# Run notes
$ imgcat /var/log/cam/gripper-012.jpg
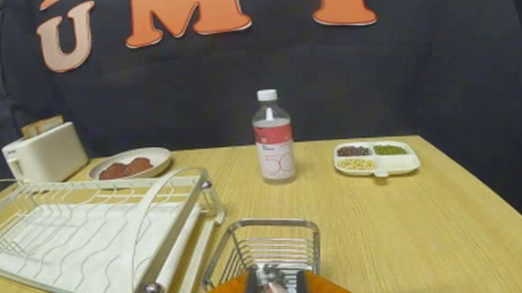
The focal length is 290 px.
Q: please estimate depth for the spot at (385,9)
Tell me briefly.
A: Roughly 58.3 centimeters from the viewpoint.
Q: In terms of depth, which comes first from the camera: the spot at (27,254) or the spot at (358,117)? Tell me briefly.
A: The spot at (27,254), it seems.
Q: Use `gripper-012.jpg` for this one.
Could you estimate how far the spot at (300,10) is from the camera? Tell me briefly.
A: The depth is 60.7 centimeters.
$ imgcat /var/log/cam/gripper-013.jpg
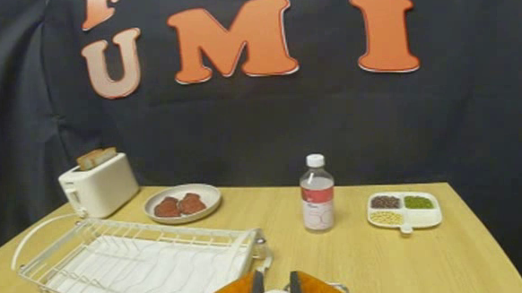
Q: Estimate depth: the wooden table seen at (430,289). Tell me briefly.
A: I'd estimate 33.1 centimeters.
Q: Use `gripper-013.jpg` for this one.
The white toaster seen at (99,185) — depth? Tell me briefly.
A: Looks like 65.5 centimeters.
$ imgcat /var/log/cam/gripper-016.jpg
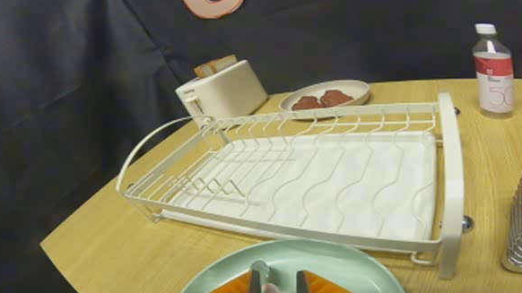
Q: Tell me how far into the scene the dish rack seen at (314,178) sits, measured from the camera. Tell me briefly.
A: The depth is 37.7 centimeters.
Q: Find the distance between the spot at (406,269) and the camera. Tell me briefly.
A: I'd estimate 21.0 centimeters.
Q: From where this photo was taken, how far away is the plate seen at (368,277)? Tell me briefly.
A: Depth: 21.1 centimeters.
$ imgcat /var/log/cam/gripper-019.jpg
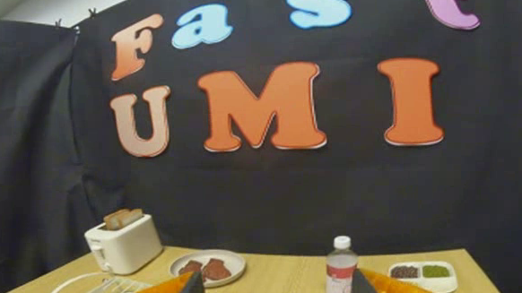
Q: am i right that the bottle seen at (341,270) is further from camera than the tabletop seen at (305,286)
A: nope
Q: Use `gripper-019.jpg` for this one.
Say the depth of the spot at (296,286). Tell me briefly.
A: Maybe 57.7 centimeters.
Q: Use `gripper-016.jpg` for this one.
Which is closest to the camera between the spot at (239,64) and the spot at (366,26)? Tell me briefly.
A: The spot at (366,26) is the nearer one.
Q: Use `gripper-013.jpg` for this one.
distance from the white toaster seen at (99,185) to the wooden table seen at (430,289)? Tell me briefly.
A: The distance is about 74.8 centimeters.
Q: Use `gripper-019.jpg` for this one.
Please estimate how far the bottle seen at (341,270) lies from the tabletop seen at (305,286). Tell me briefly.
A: Close to 15.9 centimeters.
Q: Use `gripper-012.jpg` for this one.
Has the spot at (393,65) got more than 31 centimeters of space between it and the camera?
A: yep
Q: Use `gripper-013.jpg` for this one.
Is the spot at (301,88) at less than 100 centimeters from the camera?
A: yep
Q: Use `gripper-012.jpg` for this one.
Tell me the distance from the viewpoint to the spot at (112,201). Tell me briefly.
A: That's 47.2 centimeters.
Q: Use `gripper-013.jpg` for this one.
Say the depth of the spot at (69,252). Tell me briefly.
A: Estimated at 49.8 centimeters.
